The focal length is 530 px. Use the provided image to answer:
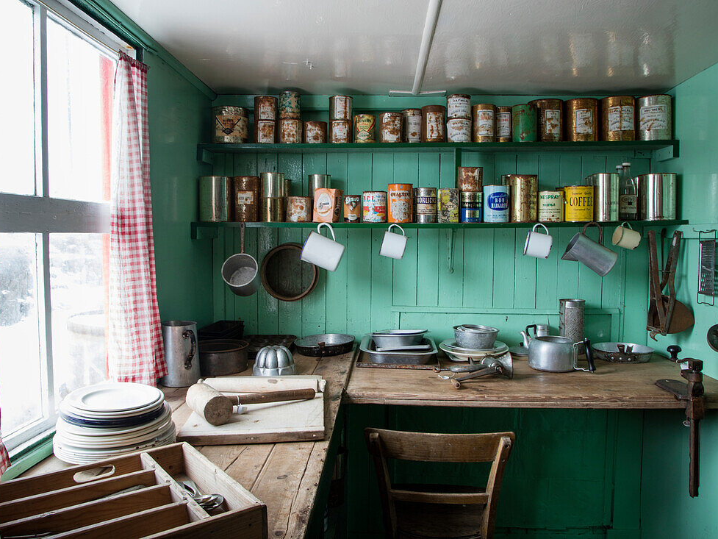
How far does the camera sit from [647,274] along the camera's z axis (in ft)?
8.97

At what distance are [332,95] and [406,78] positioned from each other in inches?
16.6

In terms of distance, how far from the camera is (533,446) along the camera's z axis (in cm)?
277

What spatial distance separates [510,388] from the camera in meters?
2.10

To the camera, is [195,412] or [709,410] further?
[709,410]

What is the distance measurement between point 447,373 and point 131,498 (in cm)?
147

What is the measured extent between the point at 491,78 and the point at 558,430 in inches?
70.7

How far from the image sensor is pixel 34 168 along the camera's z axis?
4.83 feet

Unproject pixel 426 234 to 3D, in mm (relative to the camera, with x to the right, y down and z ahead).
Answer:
(350, -183, 2750)

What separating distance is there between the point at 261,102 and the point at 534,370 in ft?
5.79

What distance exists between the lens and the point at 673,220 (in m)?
2.43

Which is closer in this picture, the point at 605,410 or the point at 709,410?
the point at 709,410

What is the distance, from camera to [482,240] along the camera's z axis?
2750 mm

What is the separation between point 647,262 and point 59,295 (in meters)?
2.65

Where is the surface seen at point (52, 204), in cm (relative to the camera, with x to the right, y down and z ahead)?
(-90, -19, 152)

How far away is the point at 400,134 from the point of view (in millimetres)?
2508

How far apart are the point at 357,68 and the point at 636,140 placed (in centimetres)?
134

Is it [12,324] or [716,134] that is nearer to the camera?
[12,324]

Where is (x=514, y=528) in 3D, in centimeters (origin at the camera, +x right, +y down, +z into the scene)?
(81, 135, 277)

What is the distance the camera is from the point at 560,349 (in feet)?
7.48

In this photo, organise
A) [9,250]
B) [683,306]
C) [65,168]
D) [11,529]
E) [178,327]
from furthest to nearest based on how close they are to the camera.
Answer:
1. [683,306]
2. [178,327]
3. [65,168]
4. [9,250]
5. [11,529]

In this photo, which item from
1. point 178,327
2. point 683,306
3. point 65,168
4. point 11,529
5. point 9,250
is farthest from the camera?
point 683,306

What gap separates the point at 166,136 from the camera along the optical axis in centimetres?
217
